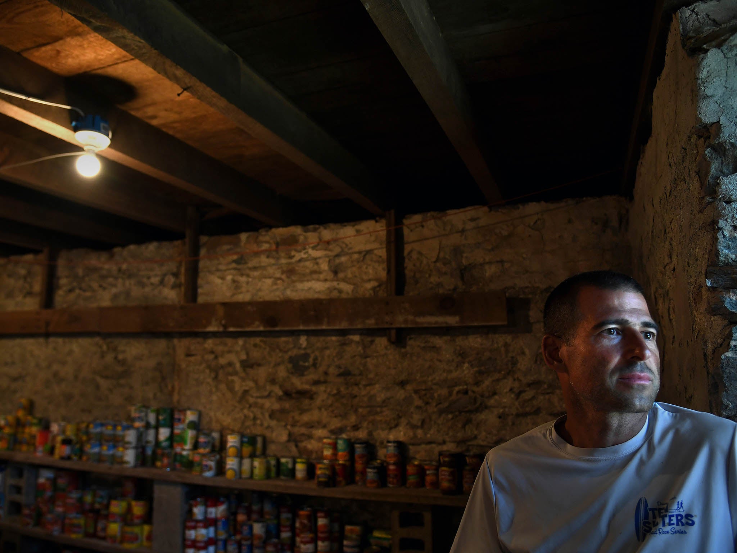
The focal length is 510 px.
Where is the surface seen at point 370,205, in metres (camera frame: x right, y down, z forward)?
(0.01, -0.41, 2.94)

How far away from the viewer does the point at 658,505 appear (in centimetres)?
101

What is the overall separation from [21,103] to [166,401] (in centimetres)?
229

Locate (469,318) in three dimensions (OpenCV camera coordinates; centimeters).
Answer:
(54, 23, 275)

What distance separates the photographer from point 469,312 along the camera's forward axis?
2758 mm

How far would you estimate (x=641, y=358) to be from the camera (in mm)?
1088

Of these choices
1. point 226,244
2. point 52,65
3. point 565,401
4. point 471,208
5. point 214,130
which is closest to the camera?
point 565,401

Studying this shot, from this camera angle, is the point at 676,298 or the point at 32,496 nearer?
the point at 676,298

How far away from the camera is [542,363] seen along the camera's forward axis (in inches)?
106

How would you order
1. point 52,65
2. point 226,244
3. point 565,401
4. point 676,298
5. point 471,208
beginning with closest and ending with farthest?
point 565,401 < point 676,298 < point 52,65 < point 471,208 < point 226,244

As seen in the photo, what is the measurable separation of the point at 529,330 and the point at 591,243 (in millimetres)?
553

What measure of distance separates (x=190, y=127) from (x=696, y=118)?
2013mm

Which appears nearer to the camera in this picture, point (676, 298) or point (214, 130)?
point (676, 298)

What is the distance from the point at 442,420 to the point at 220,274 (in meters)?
1.79

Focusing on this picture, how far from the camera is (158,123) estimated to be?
2.35m

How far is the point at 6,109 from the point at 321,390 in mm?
2085

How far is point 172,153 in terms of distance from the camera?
248 centimetres

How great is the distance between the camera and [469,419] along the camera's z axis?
9.16 ft

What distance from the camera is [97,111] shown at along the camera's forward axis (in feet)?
6.78

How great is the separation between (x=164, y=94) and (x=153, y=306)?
1856 millimetres

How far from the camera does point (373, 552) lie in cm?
275

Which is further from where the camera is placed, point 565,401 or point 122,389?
point 122,389

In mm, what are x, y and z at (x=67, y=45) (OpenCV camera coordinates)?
(-1033, -790, 1762)
